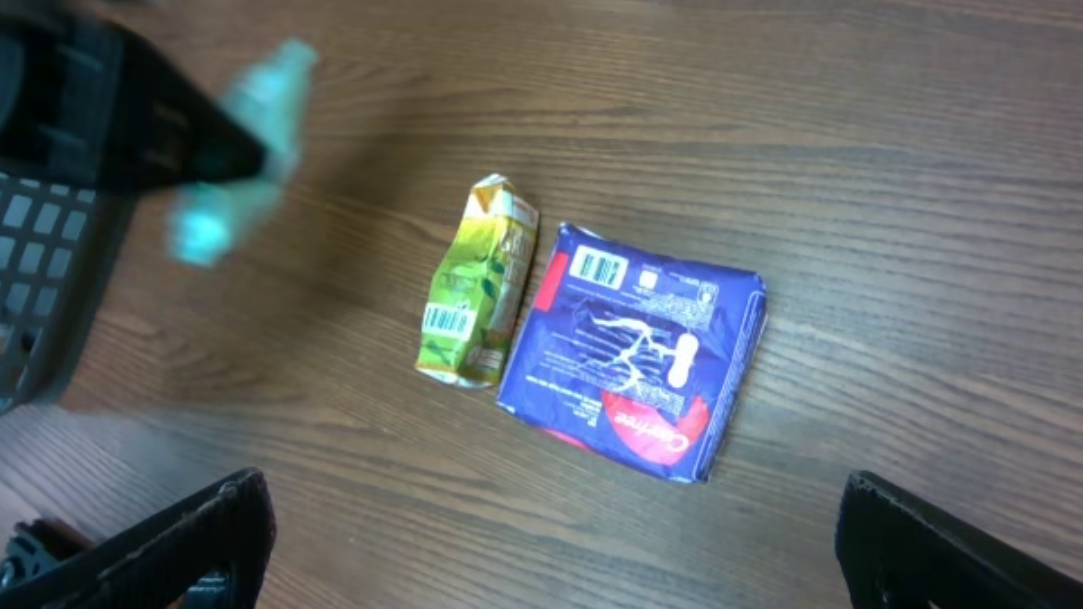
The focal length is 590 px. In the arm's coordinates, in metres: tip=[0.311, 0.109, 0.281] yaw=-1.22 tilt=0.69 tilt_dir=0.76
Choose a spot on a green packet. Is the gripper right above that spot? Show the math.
Green packet: pixel (478, 280)
Spot straight below the gripper: (688, 432)
Offset right in the picture ~ -0.129 m
Offset up in the picture ~ 0.092 m
Picture right, in the arm's axes = (cos(yaw), sin(yaw)) = (cos(-1.22), sin(-1.22)) = (0.344, -0.939)
Picture up, in the arm's axes = (-sin(yaw), cos(yaw)) = (0.939, 0.344)
Move = offset right * picture right + offset up * picture up = -0.129 * (0.344, -0.939) + 0.092 * (0.939, 0.344) = (0.042, 0.153) m
Target = tip + move = (0.311, 0.109) + (0.042, 0.153) = (0.353, 0.262) m
Length of the move = sqrt(0.042**2 + 0.153**2) = 0.159 m
Lined up (within 0.02 m)? 0.159 >= 0.02, so no
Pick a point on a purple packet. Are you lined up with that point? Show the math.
Purple packet: pixel (647, 319)
Spot straight below the gripper: (688, 432)
Offset right in the picture ~ -0.019 m
Offset up in the picture ~ 0.061 m
Picture right, in the arm's axes = (cos(yaw), sin(yaw)) = (cos(-1.22), sin(-1.22)) = (0.344, -0.939)
Picture up, in the arm's axes = (-sin(yaw), cos(yaw)) = (0.939, 0.344)
Move = offset right * picture right + offset up * picture up = -0.019 * (0.344, -0.939) + 0.061 * (0.939, 0.344) = (0.051, 0.039) m
Target = tip + move = (0.311, 0.109) + (0.051, 0.039) = (0.362, 0.148) m
Length of the move = sqrt(0.051**2 + 0.039**2) = 0.064 m
Lined up (within 0.02 m)? 0.064 >= 0.02, so no
